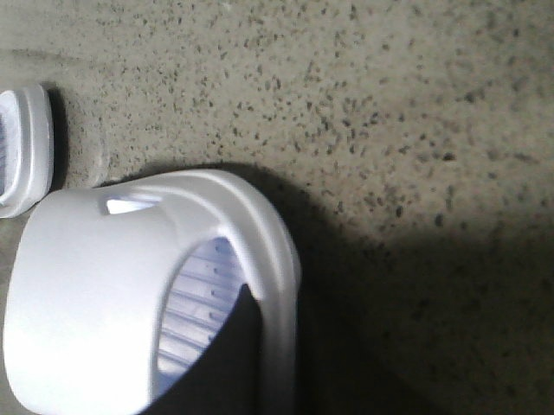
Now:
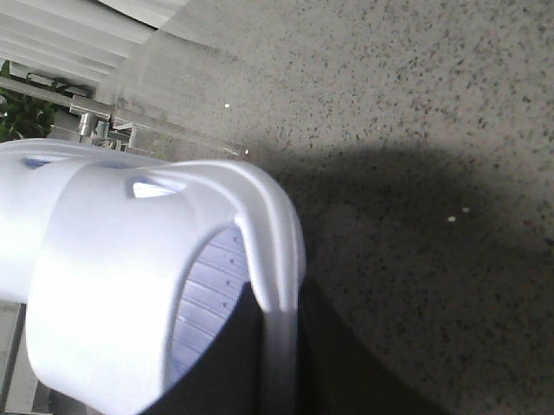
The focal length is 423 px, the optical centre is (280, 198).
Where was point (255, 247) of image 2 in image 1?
moved
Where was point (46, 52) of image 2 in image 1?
out of view
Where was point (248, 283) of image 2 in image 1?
moved
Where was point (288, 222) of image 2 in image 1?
moved
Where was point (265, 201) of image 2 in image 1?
moved
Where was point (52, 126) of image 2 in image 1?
out of view
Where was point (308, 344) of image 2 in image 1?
on the gripper
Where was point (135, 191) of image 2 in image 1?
moved
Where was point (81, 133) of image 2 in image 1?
out of view
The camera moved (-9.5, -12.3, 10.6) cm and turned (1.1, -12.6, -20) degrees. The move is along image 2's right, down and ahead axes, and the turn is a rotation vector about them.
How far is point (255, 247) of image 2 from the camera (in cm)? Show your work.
In image 1: it moved, so can't triangulate
Estimated depth ≈ 11.0 cm
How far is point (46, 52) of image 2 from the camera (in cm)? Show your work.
In image 1: out of view, so can't triangulate
Estimated depth ≈ 118.0 cm
